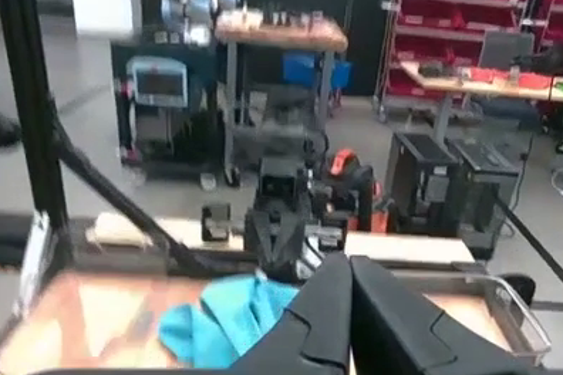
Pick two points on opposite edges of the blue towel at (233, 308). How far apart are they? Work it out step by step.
True span ~ 16.2 cm
Edge pixels: (176, 357), (267, 280)
Span in pixels = sqrt((267 - 176)**2 + (357 - 280)**2) = 119 px
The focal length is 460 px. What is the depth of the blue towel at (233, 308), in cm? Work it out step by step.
Depth = focal length * true span / span in pixels = 460 * 16.2 / 119 = 62.6 cm
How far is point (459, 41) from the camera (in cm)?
385.3
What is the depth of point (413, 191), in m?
2.29
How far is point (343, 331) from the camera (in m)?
0.07
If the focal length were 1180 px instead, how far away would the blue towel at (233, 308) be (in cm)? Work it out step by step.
Depth = focal length * true span / span in pixels = 1180 * 16.2 / 119 = 160.6 cm
